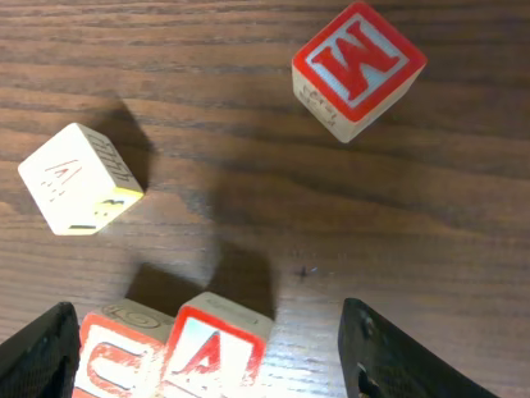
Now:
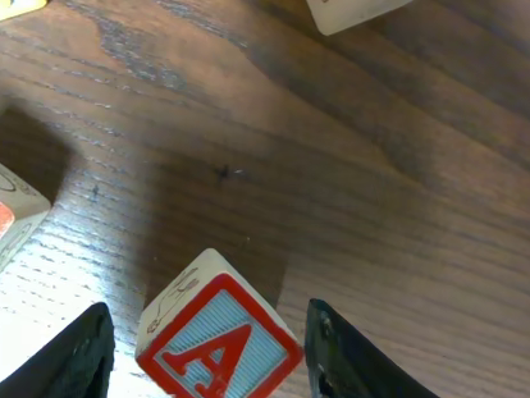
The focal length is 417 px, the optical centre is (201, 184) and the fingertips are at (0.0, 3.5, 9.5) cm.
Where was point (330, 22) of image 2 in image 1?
[343, 135]
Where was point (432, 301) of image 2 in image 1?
out of view
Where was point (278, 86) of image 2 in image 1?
[323, 194]
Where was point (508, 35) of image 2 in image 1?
[514, 80]
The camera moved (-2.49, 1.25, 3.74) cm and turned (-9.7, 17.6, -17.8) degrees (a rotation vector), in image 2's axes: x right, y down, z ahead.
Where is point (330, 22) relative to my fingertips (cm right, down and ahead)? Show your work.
Match in image 1: (343, 135)
Lens distortion: small
With the camera's turn undone = (343, 135) rotated by (9.7, -17.6, 17.8) degrees = (232, 93)
Parallax in x = 232 − 330 = -98 px
Pixels from centre = 232 − 201 = 31 px
Depth = (focal length × move right − pixels from centre × move ahead) / parallax = (417 × (-2.49) − 31 × 3.74) / (-98) = (-1038.33 − 115.94) / (-98) = -1154.27 / (-98) = 11.8 cm
Right of the camera = (x − centre x) × depth / focal length = (330 − 201) × 11.8 / 417 = 3.7 cm
Down from the camera = (y − centre y) × depth / focal length = (22 − 184) × 11.8 / 417 = -4.6 cm
Offset = (right, down, depth) − fingertips = (3.7, -4.6, 11.8) − (0.0, 3.5, 9.5) = (3.7, -8.1, 2.3) cm
Between the fingers? no
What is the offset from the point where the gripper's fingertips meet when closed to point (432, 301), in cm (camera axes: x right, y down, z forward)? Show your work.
Match in image 1: out of view, so can't triangulate
Depth ≈ 13.1 cm
Right of the camera = (x − centre x) × depth / focal length = (432 − 201) × 13.1 / 417 = 7.3 cm
Down from the camera = (y − centre y) × depth / focal length = (301 − 184) × 13.1 / 417 = 3.7 cm
Offset = (right, down, depth) − fingertips = (7.3, 3.7, 13.1) − (0.0, 3.5, 9.5) = (7.3, 0.2, 3.6) cm
Between the fingers? no
